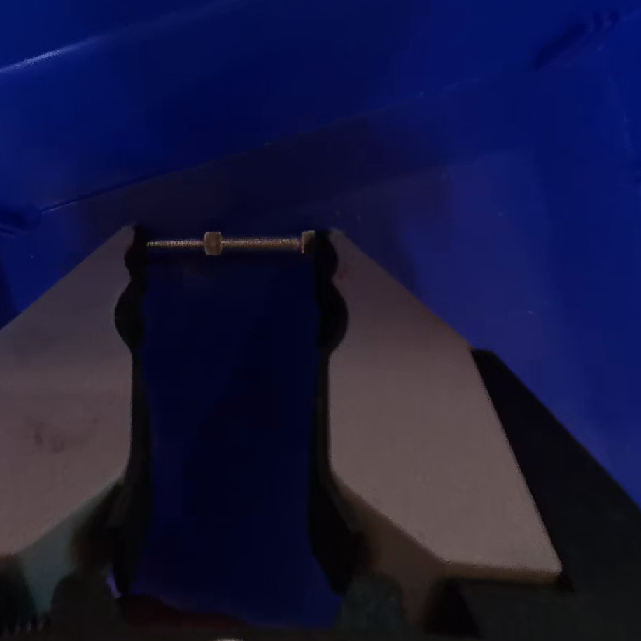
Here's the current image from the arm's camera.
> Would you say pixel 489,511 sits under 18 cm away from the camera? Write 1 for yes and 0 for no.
1
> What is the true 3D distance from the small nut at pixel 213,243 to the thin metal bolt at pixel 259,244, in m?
about 0.012 m
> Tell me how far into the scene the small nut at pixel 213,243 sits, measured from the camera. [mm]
about 143 mm
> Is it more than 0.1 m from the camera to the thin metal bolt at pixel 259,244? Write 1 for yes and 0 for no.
1
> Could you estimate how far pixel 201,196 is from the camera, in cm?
about 14.9 cm
